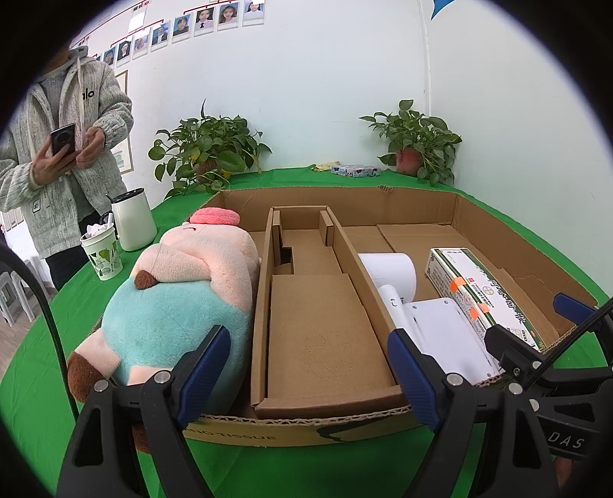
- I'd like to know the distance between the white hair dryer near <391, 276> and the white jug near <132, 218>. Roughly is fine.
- 0.44 meters
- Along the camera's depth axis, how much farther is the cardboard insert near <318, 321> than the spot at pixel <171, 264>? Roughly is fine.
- 0.03 meters
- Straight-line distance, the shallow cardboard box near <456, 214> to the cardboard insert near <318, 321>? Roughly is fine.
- 0.39 meters
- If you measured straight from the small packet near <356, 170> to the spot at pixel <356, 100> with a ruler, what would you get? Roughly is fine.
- 0.44 meters
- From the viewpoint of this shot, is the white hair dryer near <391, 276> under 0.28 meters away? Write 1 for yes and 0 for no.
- 1
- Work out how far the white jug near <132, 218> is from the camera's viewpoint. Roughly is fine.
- 0.34 meters
